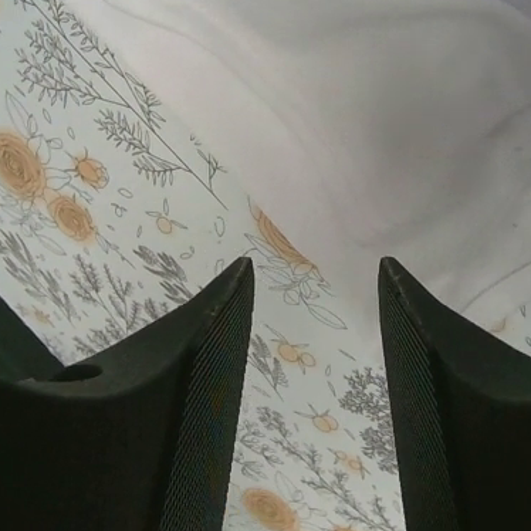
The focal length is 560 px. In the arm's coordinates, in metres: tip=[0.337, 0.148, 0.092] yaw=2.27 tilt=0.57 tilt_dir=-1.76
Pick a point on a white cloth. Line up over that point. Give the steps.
White cloth: pixel (399, 57)
Going straight down, the gripper lands at: (393, 167)
Gap right in the picture ≈ 0.001 m
Gap up in the picture ≈ 0.043 m
Picture right, in the arm's axes = (cos(yaw), sin(yaw)) = (cos(2.27), sin(2.27)) = (-0.644, 0.765)
Picture up, in the arm's axes = (-sin(yaw), cos(yaw)) = (-0.765, -0.644)
Move = gap right · picture right + gap up · picture up = 0.001 · (-0.644, 0.765) + 0.043 · (-0.765, -0.644) = (-0.034, -0.027) m
Target = tip + move = (0.337, 0.148) + (-0.034, -0.027) = (0.303, 0.121) m
Length of the move = √((-0.034)² + (-0.027)²) = 0.043 m
Lined up already (within 0.02 m)? 0.043 ≥ 0.02, so no
